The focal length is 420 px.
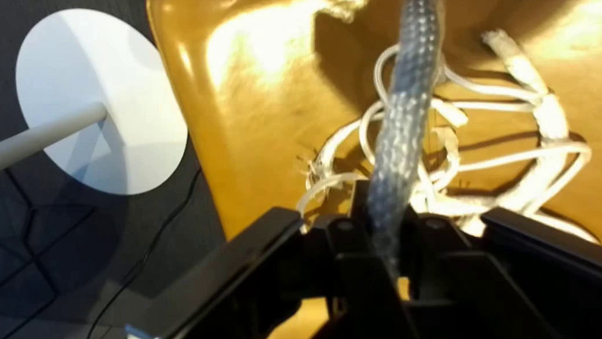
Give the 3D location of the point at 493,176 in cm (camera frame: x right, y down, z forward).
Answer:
(16.2, 0.6, 35.9)

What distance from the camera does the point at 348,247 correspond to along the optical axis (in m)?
0.118

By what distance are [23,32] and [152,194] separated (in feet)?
2.115

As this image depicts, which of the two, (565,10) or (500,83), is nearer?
(565,10)

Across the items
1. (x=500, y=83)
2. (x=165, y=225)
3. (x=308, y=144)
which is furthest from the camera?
(x=165, y=225)

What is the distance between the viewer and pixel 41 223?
5.492 feet

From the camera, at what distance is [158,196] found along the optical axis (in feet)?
4.806

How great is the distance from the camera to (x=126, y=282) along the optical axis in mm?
1676

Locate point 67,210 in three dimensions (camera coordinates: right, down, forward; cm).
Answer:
(-88.3, 15.6, 160.6)

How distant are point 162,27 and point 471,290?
355 mm

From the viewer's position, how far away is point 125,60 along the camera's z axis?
127.1cm

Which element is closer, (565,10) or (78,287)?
(565,10)

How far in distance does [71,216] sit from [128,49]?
28.97 inches

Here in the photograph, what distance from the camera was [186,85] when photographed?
15.37 inches

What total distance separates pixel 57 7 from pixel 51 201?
2.406 ft

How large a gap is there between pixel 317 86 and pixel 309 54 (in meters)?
0.028

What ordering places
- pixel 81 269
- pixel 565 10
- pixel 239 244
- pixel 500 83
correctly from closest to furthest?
pixel 239 244
pixel 565 10
pixel 500 83
pixel 81 269

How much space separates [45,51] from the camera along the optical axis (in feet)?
4.331

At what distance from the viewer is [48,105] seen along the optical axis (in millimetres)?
1406

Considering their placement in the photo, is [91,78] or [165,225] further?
[165,225]

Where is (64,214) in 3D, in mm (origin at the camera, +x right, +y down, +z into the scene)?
(-900, 171, 1618)

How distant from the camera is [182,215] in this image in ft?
4.825

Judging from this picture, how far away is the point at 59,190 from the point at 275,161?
146.1cm
